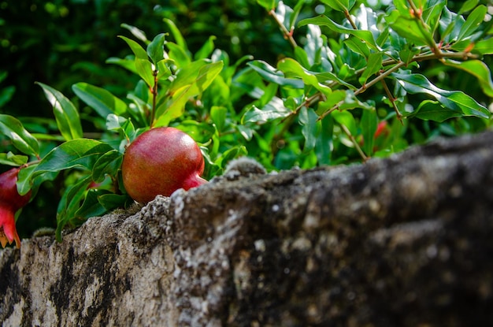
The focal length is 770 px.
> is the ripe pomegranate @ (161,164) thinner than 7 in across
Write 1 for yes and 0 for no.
1
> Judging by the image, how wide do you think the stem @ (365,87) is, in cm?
I'd estimate 0.4 cm.
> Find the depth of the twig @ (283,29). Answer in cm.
Roughly 92.0 cm.
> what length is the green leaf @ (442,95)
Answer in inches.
Roughly 3.9 in.
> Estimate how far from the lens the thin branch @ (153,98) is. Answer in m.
0.802 m or so.
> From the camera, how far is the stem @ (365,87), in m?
Maybe 0.737 m.
